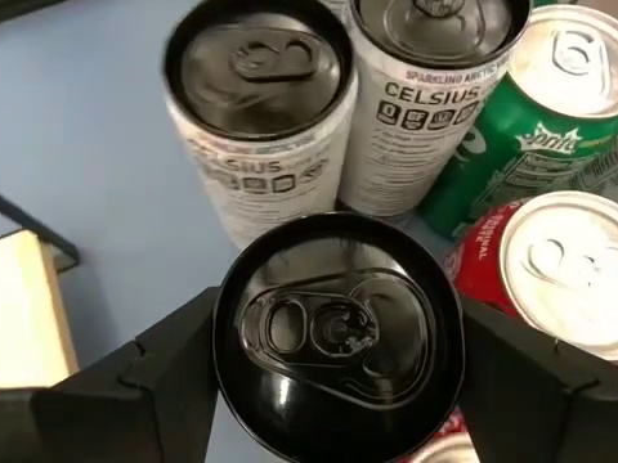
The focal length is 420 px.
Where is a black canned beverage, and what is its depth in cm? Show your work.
Location: (259, 75)
Opposite edges: (184, 140), (353, 70)
Size in pixels = √((353 − 184)² + (140 − 70)²) = 183 px
True size ≈ 5.4 cm
Distance = focal length × true size / size in pixels = 420 × 5.4 / 183 = 12.4 cm
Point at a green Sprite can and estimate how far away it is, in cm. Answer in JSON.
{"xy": [554, 117], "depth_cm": 14.8}
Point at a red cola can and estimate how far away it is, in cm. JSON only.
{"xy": [560, 259], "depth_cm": 13.0}
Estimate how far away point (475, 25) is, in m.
0.123
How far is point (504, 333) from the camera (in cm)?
7.7
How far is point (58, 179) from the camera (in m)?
0.276
